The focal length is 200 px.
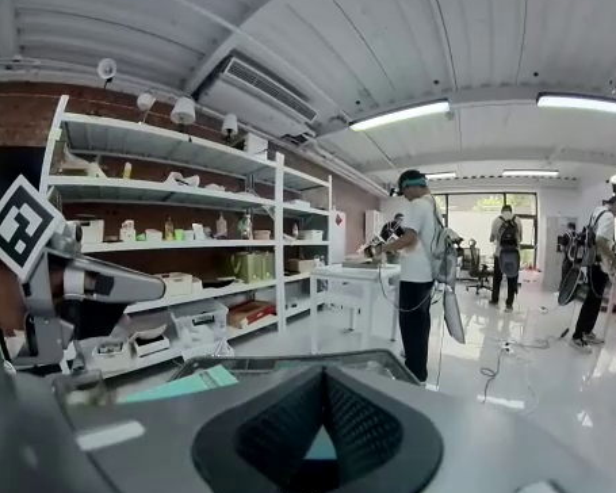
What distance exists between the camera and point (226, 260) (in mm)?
2088

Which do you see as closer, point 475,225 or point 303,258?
point 303,258

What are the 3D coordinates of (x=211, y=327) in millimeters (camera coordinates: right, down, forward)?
(-778, 627, 1492)

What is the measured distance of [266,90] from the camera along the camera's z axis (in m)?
1.86

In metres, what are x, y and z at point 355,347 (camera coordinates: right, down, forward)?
(0.442, 0.958, 1.763)

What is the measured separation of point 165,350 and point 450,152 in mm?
4943

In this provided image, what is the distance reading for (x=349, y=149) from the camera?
12.453ft

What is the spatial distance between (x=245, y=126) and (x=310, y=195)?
144.0 centimetres

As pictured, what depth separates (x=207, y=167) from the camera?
2.09 metres

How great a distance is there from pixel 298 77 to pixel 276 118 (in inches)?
21.16

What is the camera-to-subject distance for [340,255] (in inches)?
125.98

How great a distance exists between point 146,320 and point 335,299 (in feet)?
5.26

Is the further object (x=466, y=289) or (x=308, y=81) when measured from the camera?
(x=466, y=289)

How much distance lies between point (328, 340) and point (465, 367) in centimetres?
129.5

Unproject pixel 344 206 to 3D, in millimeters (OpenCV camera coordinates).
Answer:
(792, -885, 4415)

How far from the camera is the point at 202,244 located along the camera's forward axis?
158.2 cm

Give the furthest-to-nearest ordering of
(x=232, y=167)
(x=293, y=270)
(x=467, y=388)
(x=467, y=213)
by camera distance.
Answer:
(x=467, y=213)
(x=293, y=270)
(x=232, y=167)
(x=467, y=388)

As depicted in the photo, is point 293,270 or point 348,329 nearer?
point 348,329

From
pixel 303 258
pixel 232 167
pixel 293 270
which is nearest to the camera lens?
pixel 232 167

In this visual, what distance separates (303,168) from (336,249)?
149.0 cm

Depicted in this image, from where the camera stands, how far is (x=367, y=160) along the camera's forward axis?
421.4 cm

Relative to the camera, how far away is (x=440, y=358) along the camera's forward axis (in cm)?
138.8

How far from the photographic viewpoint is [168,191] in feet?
4.62
